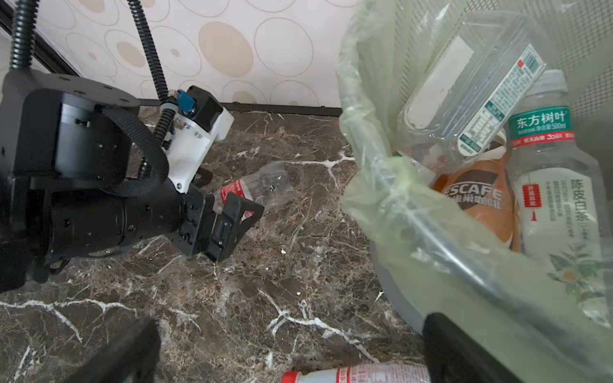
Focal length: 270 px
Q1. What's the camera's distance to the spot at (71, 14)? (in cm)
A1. roughly 47.0 cm

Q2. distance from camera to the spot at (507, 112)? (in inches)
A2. roughly 8.3 in

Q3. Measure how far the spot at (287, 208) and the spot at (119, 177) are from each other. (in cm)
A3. roughly 26.1 cm

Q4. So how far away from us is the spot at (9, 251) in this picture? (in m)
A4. roughly 0.146 m

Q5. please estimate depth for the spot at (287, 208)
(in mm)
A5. roughly 422 mm

